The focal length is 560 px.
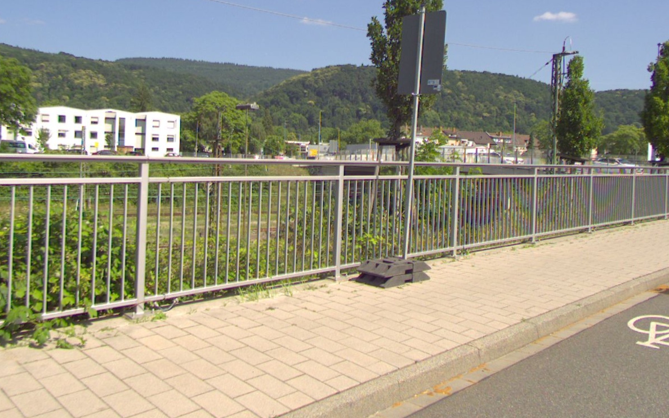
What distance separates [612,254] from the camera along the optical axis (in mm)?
8985

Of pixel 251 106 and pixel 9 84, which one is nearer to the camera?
pixel 251 106

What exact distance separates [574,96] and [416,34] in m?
9.32

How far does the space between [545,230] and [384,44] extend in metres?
4.54

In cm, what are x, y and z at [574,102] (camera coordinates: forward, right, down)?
(1438, 590, -258)

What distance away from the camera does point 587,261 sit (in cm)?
817

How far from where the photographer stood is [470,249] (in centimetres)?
853

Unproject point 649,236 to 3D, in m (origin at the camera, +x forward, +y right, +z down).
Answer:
(11.06, 5.78, 0.46)

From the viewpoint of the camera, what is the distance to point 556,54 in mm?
35048

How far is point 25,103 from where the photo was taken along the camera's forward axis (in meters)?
71.2

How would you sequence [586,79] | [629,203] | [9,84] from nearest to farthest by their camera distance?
1. [629,203]
2. [586,79]
3. [9,84]

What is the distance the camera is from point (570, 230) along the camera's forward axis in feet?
38.7

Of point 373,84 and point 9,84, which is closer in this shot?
point 373,84

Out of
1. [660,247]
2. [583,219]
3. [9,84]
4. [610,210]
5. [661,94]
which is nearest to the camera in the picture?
[660,247]

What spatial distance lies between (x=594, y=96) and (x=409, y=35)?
9531mm

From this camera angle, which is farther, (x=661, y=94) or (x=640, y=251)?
(x=661, y=94)

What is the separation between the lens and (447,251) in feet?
29.0

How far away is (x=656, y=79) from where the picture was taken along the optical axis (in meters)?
19.9

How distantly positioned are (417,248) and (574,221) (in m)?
5.36

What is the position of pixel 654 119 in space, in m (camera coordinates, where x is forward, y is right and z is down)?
(19.67, 10.63, -2.94)

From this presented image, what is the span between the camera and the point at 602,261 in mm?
8308

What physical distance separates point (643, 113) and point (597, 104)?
6943mm

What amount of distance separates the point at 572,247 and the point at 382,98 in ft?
12.6
